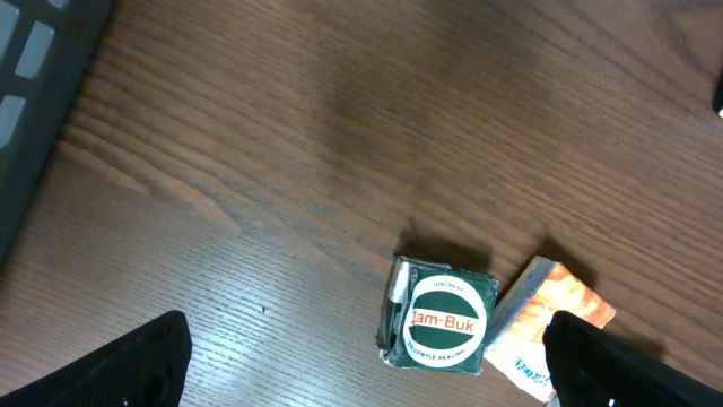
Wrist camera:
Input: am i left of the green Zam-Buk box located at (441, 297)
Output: Yep.
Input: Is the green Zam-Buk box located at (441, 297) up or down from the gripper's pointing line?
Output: Down.
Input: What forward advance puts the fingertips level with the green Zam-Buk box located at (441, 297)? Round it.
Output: 10 centimetres.
